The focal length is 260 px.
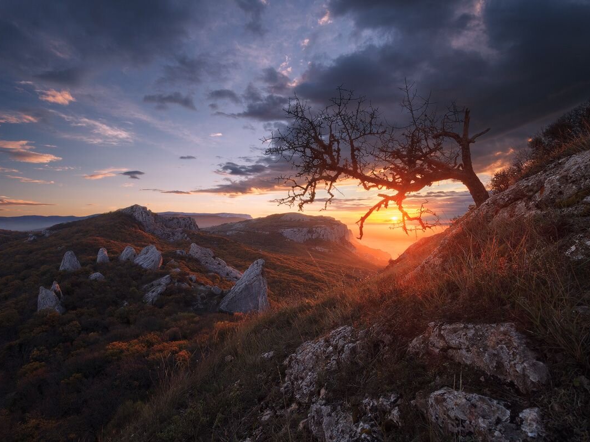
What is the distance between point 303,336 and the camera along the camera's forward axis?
235 inches

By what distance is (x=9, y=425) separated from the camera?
816 centimetres

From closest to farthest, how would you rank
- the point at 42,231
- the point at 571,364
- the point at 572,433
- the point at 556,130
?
the point at 572,433 < the point at 571,364 < the point at 556,130 < the point at 42,231

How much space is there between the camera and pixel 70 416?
8011 mm

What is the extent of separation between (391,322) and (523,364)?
1736mm

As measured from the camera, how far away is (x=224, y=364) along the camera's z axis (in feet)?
21.7

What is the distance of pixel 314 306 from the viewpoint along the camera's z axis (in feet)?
25.2

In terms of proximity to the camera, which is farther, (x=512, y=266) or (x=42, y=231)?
(x=42, y=231)

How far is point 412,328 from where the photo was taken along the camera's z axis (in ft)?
12.0

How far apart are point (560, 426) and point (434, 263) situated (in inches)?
163

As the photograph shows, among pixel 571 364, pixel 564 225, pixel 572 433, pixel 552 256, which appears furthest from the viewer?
pixel 564 225

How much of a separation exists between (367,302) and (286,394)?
85.3 inches

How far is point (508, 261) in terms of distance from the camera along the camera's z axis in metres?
3.84

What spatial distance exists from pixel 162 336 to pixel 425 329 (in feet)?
44.1

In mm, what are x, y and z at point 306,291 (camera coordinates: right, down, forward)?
(1348, 8373, 31066)

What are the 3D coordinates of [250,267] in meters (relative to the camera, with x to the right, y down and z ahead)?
(-4.03, 4.22, 23.73)

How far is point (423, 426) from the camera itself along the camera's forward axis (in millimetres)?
2445

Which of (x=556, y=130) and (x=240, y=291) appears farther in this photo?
(x=240, y=291)

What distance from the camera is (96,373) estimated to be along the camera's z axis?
1023 centimetres

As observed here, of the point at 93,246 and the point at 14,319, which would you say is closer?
the point at 14,319

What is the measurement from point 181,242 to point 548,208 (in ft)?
164

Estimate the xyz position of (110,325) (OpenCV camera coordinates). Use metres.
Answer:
(-11.00, 6.27, 15.70)

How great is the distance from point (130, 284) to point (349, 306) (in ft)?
73.2
